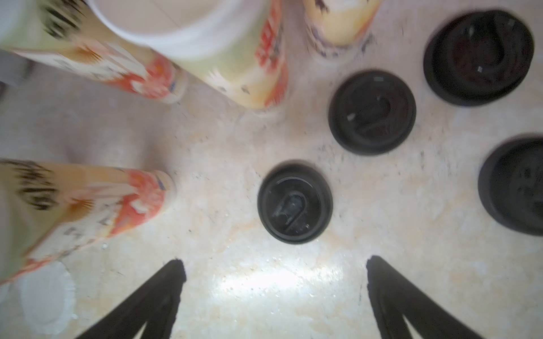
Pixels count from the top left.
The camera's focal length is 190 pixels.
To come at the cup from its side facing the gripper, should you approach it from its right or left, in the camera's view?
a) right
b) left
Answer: a
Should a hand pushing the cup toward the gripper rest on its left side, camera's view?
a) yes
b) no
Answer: a
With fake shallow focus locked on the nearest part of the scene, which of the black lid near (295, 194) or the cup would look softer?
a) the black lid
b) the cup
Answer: a
